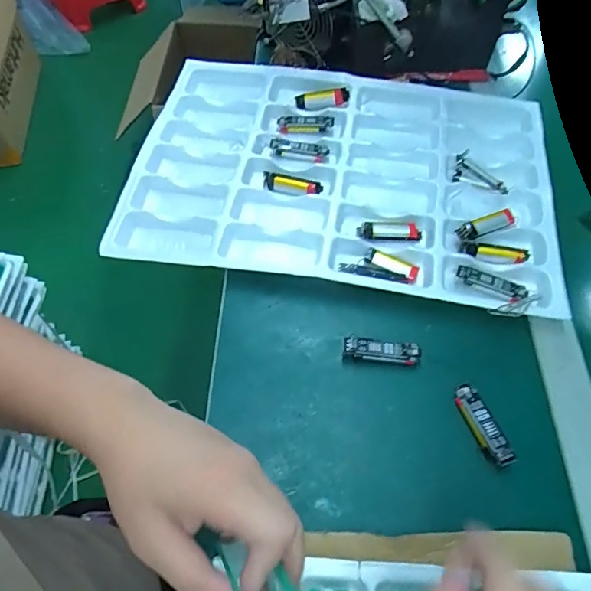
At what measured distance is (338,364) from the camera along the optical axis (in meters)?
0.435

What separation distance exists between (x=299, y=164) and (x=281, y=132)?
0.063 meters

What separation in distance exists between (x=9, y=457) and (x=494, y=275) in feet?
3.008

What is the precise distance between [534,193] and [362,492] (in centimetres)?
37.2

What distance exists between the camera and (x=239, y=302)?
18.29 inches

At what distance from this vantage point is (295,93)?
0.618m

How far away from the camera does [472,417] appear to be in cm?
39.8

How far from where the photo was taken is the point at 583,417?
41.7 centimetres

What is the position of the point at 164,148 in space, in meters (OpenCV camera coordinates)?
(-0.155, -0.175, 0.563)

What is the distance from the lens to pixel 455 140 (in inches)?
22.82

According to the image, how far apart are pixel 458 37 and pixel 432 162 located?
199 millimetres

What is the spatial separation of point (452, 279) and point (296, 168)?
8.71 inches

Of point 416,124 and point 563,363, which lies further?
point 416,124

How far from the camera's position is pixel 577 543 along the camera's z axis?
1.187 feet

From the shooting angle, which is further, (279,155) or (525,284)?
(279,155)

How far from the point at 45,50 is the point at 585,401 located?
2573 millimetres

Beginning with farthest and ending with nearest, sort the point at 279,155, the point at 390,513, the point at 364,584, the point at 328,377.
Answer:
the point at 279,155
the point at 328,377
the point at 390,513
the point at 364,584

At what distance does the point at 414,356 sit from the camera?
1.400 ft

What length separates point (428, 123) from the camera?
23.45 inches

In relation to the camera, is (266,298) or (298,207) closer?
(266,298)

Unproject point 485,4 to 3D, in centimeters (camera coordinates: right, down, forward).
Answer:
(23.9, -36.5, 59.5)

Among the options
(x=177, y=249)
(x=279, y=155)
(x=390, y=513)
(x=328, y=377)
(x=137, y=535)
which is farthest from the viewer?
(x=279, y=155)

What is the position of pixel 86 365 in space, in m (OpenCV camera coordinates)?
(-0.143, 0.048, 0.326)
